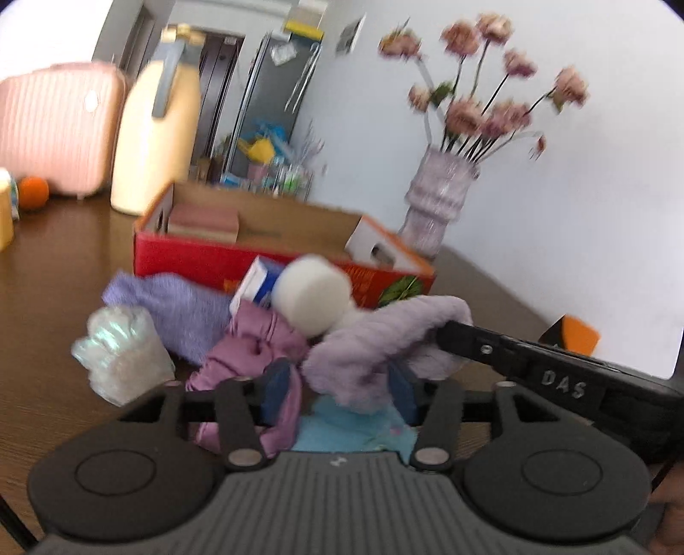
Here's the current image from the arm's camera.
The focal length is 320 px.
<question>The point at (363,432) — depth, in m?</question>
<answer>0.174 metres</answer>
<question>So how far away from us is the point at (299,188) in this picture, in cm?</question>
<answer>206.9 centimetres</answer>
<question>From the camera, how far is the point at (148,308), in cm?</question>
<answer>19.7 centimetres</answer>
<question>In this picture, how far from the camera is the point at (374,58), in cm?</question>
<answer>148.3 centimetres</answer>
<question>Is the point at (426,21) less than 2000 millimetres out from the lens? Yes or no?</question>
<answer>yes</answer>
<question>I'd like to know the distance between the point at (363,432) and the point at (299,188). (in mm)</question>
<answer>2054 millimetres</answer>
